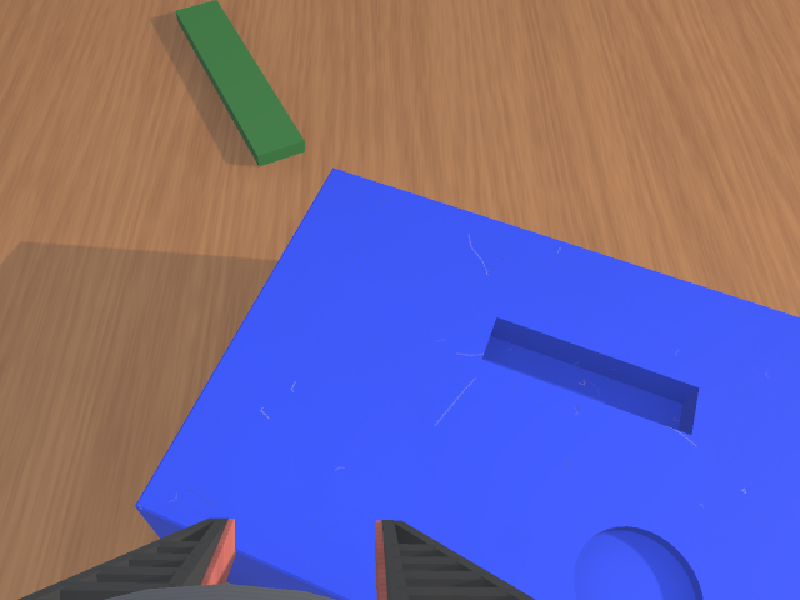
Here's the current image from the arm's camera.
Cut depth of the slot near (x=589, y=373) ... 1.0 cm
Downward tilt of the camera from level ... 57 deg
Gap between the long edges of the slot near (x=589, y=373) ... 1.4 cm
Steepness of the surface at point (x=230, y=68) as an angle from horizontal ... 0 deg
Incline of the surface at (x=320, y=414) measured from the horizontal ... 0 deg
